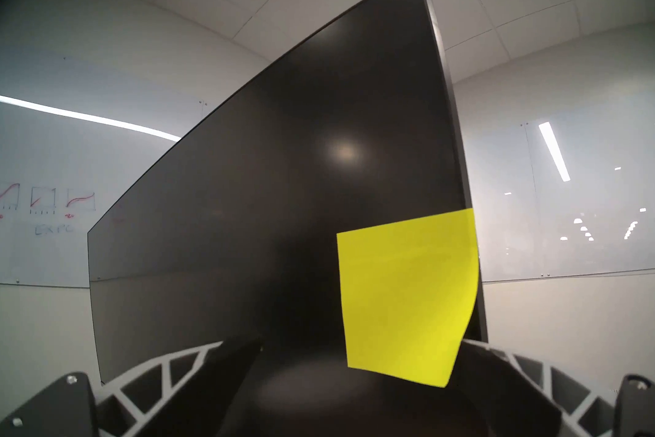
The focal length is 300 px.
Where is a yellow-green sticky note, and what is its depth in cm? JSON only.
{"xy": [404, 298], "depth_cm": 14.1}
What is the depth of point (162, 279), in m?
0.315
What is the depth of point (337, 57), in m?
0.165
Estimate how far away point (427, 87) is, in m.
0.134
